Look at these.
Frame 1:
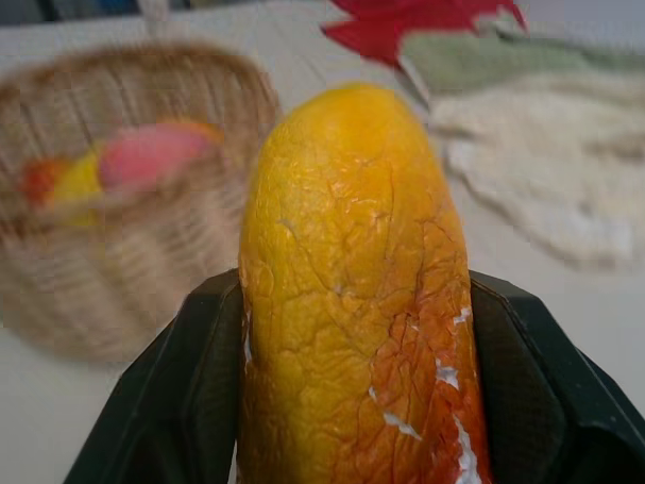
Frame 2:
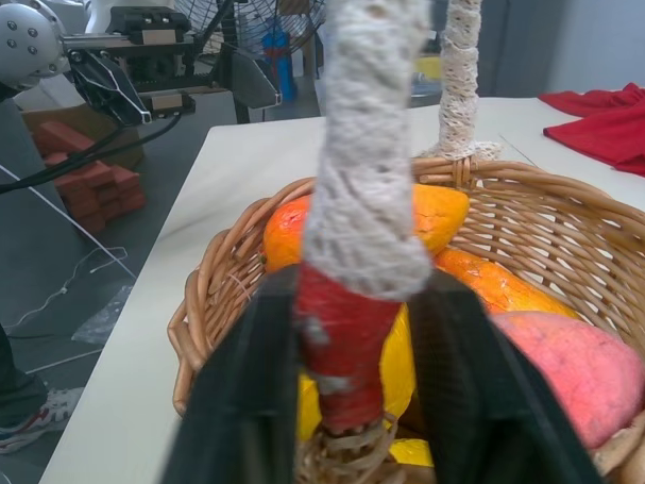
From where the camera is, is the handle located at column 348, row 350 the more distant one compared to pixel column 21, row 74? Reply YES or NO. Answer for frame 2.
NO
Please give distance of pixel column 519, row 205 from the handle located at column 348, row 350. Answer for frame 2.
19.5 centimetres
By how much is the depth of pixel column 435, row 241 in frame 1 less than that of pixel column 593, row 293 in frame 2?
13.8 centimetres
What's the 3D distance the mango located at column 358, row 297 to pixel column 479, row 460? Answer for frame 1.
3.3 centimetres
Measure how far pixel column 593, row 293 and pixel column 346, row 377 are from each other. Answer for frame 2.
19.4 centimetres
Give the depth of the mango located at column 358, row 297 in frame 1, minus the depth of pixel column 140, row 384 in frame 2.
-17.2 centimetres
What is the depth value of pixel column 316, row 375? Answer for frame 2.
7.6 centimetres
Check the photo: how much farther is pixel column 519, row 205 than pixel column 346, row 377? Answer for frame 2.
15.5 centimetres
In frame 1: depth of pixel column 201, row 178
17.9 centimetres
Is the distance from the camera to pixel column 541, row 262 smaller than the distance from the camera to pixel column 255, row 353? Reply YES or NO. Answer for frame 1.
NO
